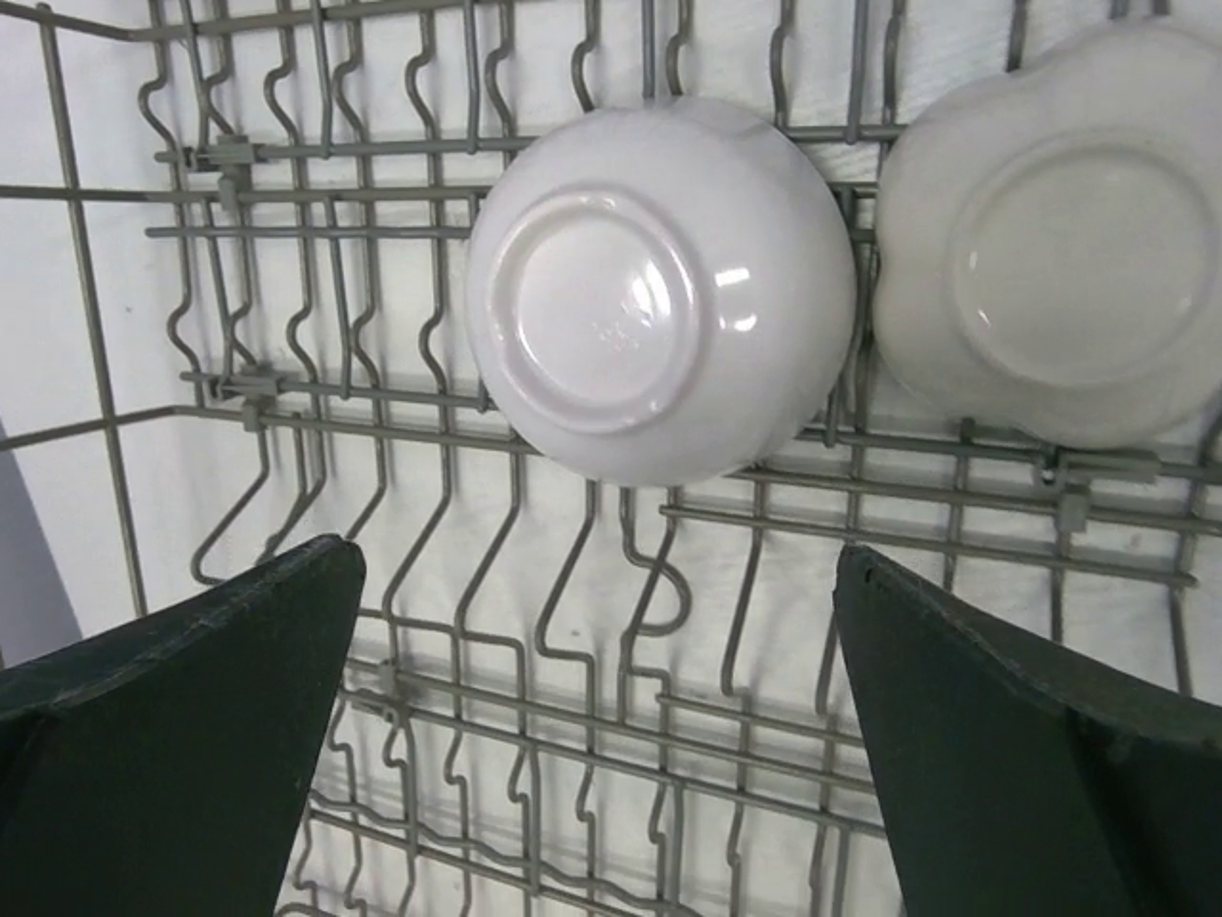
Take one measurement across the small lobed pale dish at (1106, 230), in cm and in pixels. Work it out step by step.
Physical size: about 8.8 cm
Opposite edges: (956, 91), (1215, 390)
Size in pixels = sqrt((1215 - 956)^2 + (390 - 91)^2) = 396 px
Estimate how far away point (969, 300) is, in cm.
17.9
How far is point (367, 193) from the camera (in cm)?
28.0
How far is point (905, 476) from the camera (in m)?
0.243
